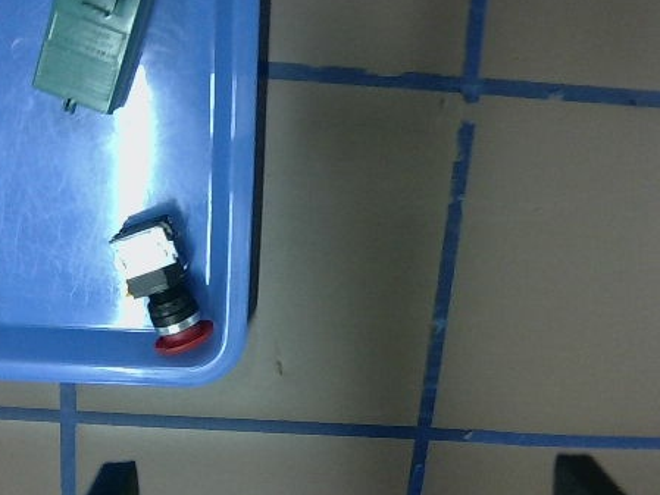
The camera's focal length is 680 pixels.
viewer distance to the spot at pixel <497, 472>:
498 millimeters
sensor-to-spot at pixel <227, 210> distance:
395 millimeters
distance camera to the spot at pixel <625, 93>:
422 millimeters
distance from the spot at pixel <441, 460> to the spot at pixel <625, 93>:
272 millimeters
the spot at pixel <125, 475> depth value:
137 millimeters
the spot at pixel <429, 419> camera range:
479 millimeters
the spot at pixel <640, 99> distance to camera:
424 millimeters
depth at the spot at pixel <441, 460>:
490 millimeters
